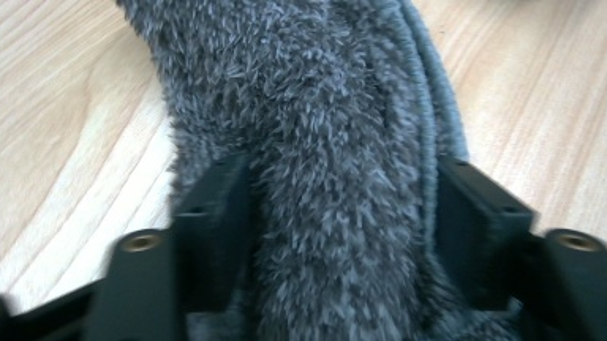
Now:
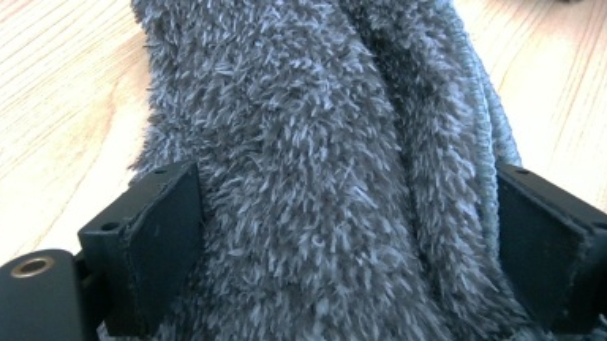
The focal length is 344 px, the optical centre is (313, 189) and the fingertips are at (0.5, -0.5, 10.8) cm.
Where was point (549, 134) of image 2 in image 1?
[501, 130]
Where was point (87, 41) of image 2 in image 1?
[59, 25]
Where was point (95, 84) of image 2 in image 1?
[70, 70]
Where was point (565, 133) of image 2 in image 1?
[515, 129]
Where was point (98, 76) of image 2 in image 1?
[73, 62]
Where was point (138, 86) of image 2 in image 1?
[113, 73]
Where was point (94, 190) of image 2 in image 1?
[76, 177]
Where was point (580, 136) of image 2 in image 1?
[529, 133]
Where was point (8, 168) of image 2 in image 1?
out of view
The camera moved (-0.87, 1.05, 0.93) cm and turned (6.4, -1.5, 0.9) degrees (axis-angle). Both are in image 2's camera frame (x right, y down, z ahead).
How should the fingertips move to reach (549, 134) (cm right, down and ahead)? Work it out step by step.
Same point in image 1: (501, 130)
Lens distortion: small
Corrected for the turn = (501, 130) rotated by (-6.4, 1.5, -0.9) degrees = (510, 165)
Parallax in x = 510 - 549 = -39 px
Pixels from centre = 510 - 313 = 197 px
Depth = (focal length × move right - pixels from centre × move ahead) / parallax = (344 × (-0.87) - 197 × 0.93) / (-39) = (-299.28 - 183.21) / (-39) = -482.49 / (-39) = 12.4 cm
Right of the camera = (x - centre x) × depth / focal length = (549 - 313) × 12.4 / 344 = 8.5 cm
Down from the camera = (y - centre y) × depth / focal length = (134 - 189) × 12.4 / 344 = -2.0 cm
Offset = (right, down, depth) - fingertips = (8.5, -2.0, 12.4) - (0.5, -0.5, 10.8) = (8.0, -1.5, 1.6) cm
Is that point where the fingertips would close? no
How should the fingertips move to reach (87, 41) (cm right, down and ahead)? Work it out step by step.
Same point in image 1: (59, 25)
Lens distortion: small
Corrected for the turn = (59, 25) rotated by (-6.4, 1.5, -0.9) degrees = (81, 76)
Parallax in y = 76 - 41 = 35 px
Pixels from centre = 76 - 189 = -113 px
Depth = (focal length × move down - pixels from centre × move ahead) / parallax = (344 × 1.05 - (-113) × 0.93) / 35 = (361.2 - (-105.09)) / 35 = 466.29 / 35 = 13.3 cm
Right of the camera = (x - centre x) × depth / focal length = (87 - 313) × 13.3 / 344 = -8.7 cm
Down from the camera = (y - centre y) × depth / focal length = (41 - 189) × 13.3 / 344 = -5.7 cm
Offset = (right, down, depth) - fingertips = (-8.7, -5.7, 13.3) - (0.5, -0.5, 10.8) = (-9.2, -5.2, 2.5) cm
Is that point where the fingertips would close? no
